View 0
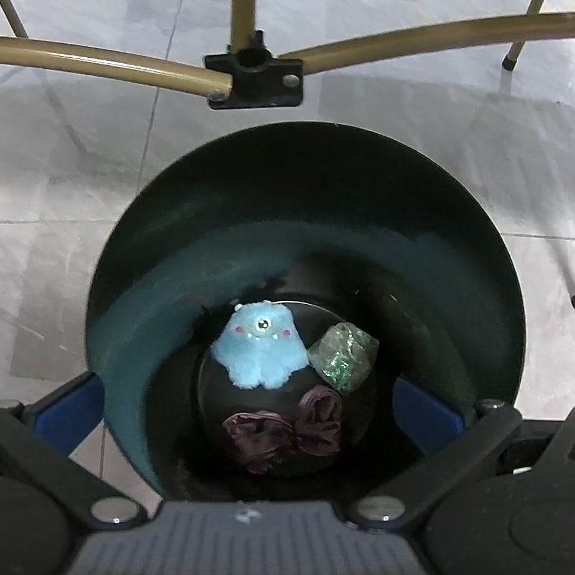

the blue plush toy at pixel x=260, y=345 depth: 435 mm
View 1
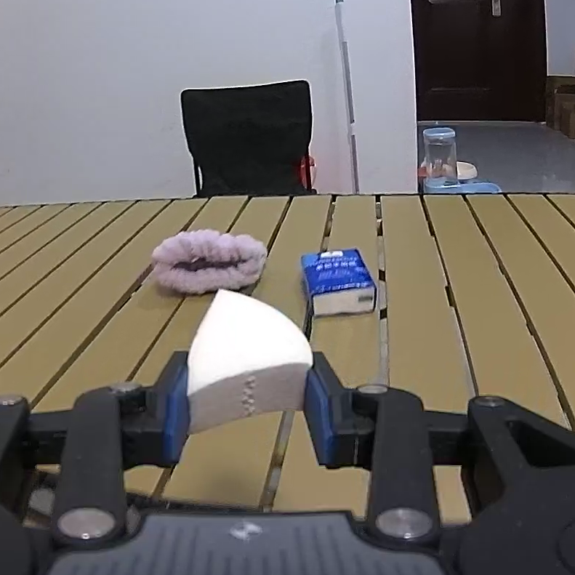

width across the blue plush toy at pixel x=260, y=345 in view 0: 83 mm
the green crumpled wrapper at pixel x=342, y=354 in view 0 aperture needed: 60 mm
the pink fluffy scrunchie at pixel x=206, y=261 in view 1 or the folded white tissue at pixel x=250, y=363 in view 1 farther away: the pink fluffy scrunchie
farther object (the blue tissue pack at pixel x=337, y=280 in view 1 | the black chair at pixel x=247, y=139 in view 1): the black chair
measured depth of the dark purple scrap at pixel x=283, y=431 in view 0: 410 mm
